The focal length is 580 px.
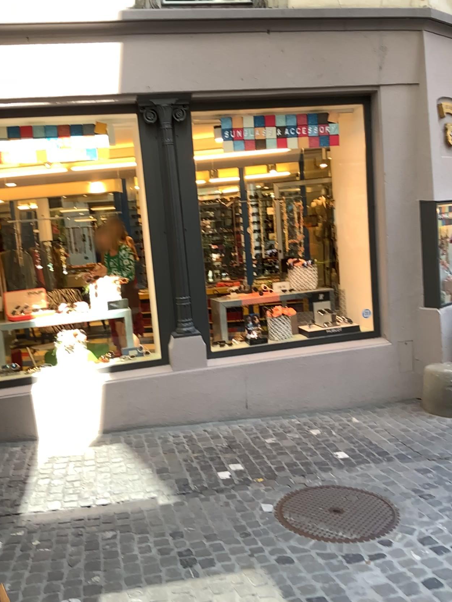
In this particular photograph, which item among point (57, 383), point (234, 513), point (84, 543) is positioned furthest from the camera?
point (57, 383)

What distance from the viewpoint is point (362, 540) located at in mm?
3102

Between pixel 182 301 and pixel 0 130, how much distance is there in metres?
1.99

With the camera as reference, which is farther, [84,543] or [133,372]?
[133,372]

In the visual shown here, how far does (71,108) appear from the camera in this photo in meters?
4.59

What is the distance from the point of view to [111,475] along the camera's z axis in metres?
4.11

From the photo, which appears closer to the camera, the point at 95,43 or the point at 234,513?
the point at 234,513

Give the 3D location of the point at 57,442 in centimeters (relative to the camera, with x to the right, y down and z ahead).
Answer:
(-136, 115, 473)

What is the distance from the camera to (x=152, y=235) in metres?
4.94

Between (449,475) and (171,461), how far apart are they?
194cm

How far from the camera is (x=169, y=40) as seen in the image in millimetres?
4616

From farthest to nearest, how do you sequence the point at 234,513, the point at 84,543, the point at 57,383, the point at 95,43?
the point at 57,383 > the point at 95,43 > the point at 234,513 > the point at 84,543

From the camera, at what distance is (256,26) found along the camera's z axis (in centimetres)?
475

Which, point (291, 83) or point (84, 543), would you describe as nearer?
point (84, 543)

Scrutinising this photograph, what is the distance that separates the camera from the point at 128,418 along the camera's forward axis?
4.98 m

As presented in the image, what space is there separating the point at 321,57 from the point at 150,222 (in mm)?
2044

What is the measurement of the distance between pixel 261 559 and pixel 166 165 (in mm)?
3141

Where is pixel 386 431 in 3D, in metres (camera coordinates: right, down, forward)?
(1.31, 1.07, 4.73)

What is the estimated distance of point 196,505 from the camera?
11.8ft

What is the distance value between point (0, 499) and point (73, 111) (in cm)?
294

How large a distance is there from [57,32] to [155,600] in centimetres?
394

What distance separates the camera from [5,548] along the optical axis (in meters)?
3.16

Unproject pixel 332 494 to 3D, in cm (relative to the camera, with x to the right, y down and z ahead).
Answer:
(67, 122, 367)
